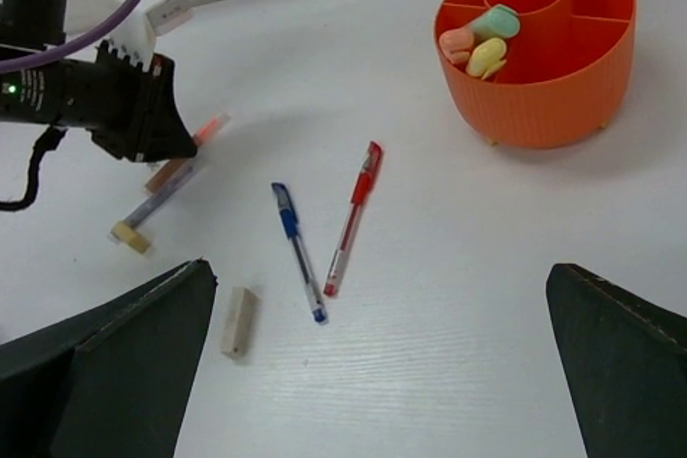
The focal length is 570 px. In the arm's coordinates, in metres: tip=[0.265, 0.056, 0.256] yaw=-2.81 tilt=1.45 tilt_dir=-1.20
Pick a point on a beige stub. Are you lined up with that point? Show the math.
Beige stub: pixel (238, 321)
Spot straight below the gripper: (503, 448)
Offset right in the image ~ -0.193 m
Offset up in the image ~ 0.098 m
Image right, in the arm's axes = (cos(yaw), sin(yaw)) = (cos(-2.81), sin(-2.81)) = (-0.946, -0.326)
Image up, in the arm's axes = (-sin(yaw), cos(yaw)) = (0.326, -0.946)
Move = offset right * image right + offset up * image up = -0.193 * (-0.946, -0.326) + 0.098 * (0.326, -0.946) = (0.215, -0.030) m
New position = tip + move = (0.265, 0.056) + (0.215, -0.030) = (0.480, 0.026) m
Distance to move = sqrt(0.215**2 + (-0.030)**2) = 0.217 m
Lined up (within 0.02 m)? 0.217 >= 0.02, so no
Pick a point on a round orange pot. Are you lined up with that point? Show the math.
Round orange pot: pixel (539, 90)
Spot straight below the gripper: (503, 448)
Offset right in the image ~ 0.060 m
Offset up in the image ~ 0.210 m
Image right, in the arm's axes = (cos(yaw), sin(yaw)) = (cos(-2.81), sin(-2.81)) = (-0.946, -0.326)
Image up, in the arm's axes = (-sin(yaw), cos(yaw)) = (0.326, -0.946)
Move = offset right * image right + offset up * image up = 0.060 * (-0.946, -0.326) + 0.210 * (0.326, -0.946) = (0.012, -0.218) m
New position = tip + move = (0.265, 0.056) + (0.012, -0.218) = (0.277, -0.162) m
Distance to move = sqrt(0.012**2 + (-0.218)**2) = 0.218 m
Lined up (within 0.02 m)? 0.218 >= 0.02, so no
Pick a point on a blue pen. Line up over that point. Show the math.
Blue pen: pixel (300, 251)
Spot straight below the gripper: (503, 448)
Offset right in the image ~ -0.151 m
Offset up in the image ~ 0.161 m
Image right, in the arm's axes = (cos(yaw), sin(yaw)) = (cos(-2.81), sin(-2.81)) = (-0.946, -0.326)
Image up, in the arm's axes = (-sin(yaw), cos(yaw)) = (0.326, -0.946)
Move = offset right * image right + offset up * image up = -0.151 * (-0.946, -0.326) + 0.161 * (0.326, -0.946) = (0.195, -0.103) m
New position = tip + move = (0.265, 0.056) + (0.195, -0.103) = (0.460, -0.047) m
Distance to move = sqrt(0.195**2 + (-0.103)**2) = 0.221 m
Already lined up (within 0.02 m)? 0.221 >= 0.02, so no
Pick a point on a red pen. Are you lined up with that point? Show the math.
Red pen: pixel (353, 216)
Spot straight below the gripper: (503, 448)
Offset right in the image ~ -0.104 m
Offset up in the image ~ 0.187 m
Image right, in the arm's axes = (cos(yaw), sin(yaw)) = (cos(-2.81), sin(-2.81)) = (-0.946, -0.326)
Image up, in the arm's axes = (-sin(yaw), cos(yaw)) = (0.326, -0.946)
Move = offset right * image right + offset up * image up = -0.104 * (-0.946, -0.326) + 0.187 * (0.326, -0.946) = (0.159, -0.143) m
New position = tip + move = (0.265, 0.056) + (0.159, -0.143) = (0.424, -0.087) m
Distance to move = sqrt(0.159**2 + (-0.143)**2) = 0.214 m
Lined up (within 0.02 m)? 0.214 >= 0.02, so no
